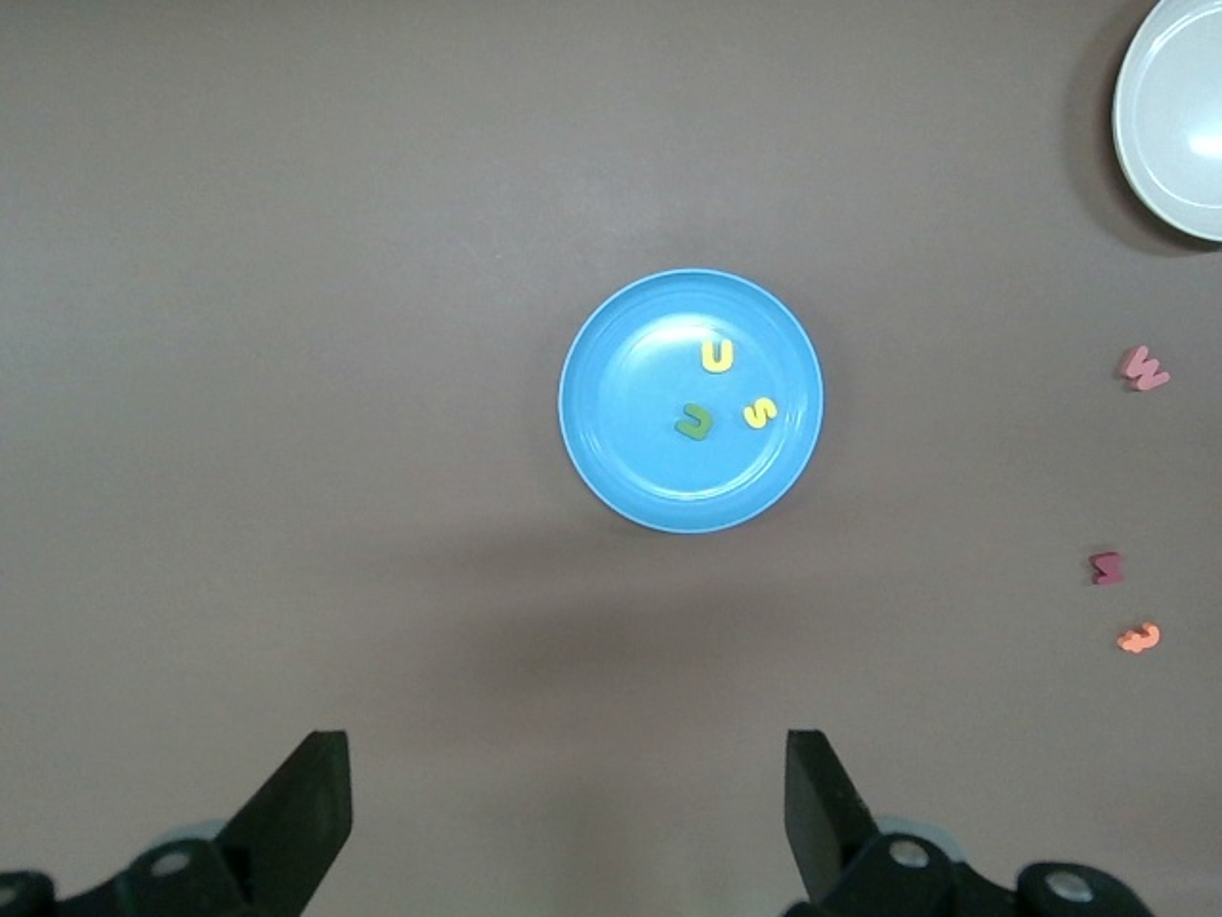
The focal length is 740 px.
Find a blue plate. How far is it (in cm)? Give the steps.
Position in the image: (690, 381)
Endpoints: (691, 270), (691, 532)
Apparent size = 532 - 270 = 262 px
True size ~ 19.7 cm
Depth = focal length * true size / apparent size = 740 * 19.7 / 262 = 55.6 cm
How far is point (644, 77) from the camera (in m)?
0.54
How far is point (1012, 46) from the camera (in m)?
0.54
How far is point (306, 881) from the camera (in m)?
0.13
